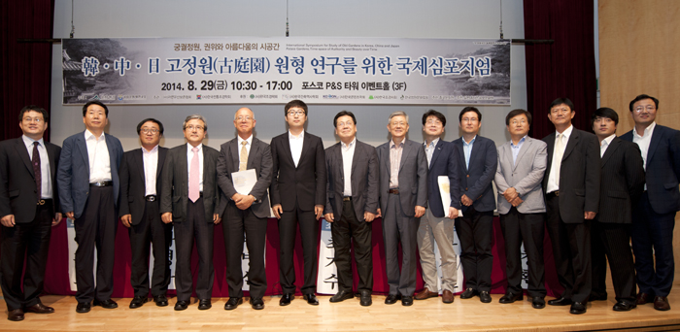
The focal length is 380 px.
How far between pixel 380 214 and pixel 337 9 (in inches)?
128

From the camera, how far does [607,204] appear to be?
2842 mm

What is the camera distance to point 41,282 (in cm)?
292

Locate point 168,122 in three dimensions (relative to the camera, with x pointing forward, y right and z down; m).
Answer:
(5.06, -2.28, -0.58)

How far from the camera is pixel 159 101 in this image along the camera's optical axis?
4.42 meters

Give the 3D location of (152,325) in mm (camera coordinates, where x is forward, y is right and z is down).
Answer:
(2588, -1280, 1088)

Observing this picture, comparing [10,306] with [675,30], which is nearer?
[10,306]

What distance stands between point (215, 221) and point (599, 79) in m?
4.65

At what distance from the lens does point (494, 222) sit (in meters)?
3.32

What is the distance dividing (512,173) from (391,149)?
98 cm

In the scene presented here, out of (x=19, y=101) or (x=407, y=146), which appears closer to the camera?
(x=407, y=146)

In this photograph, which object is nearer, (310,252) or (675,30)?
(310,252)

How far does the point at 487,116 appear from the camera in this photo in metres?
5.13

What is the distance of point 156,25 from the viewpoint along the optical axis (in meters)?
5.07

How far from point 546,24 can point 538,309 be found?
12.2 ft

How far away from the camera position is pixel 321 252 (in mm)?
3318

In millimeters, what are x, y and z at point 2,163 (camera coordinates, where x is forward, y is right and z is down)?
(2795, -2483, -18)

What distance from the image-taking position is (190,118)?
3.00 metres

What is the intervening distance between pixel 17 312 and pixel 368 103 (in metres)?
3.65

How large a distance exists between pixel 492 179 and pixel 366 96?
1908 mm

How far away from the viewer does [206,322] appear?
264cm
